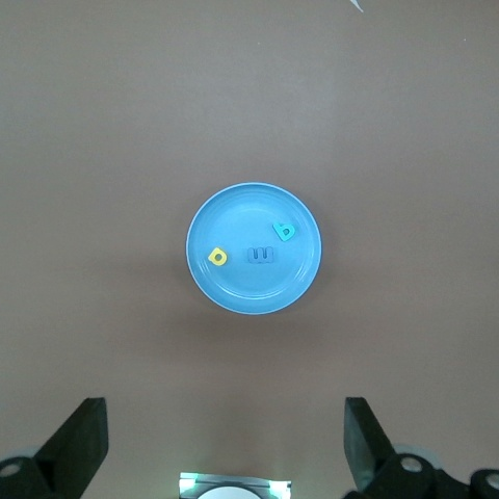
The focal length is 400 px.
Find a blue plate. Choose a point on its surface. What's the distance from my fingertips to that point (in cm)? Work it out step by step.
Where the fingertips would meet: pixel (227, 406), depth ≈ 16.4 cm
Blue plate: pixel (253, 236), depth ≈ 60.9 cm
Ahead = object depth - fingertip depth = 60.9 - 16.4 = 44.5 cm
Right of the fingertips ≈ 1.1 cm
Down from the fingertips ≈ -8.9 cm
Straight-line distance = sqrt(ahead^2 + right^2 + down^2) = sqrt(44.5^2 + 1.1^2 + (-8.9)^2) = 45.4 cm
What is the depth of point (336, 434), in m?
0.68
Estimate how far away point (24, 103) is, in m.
0.58
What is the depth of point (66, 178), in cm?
59.9
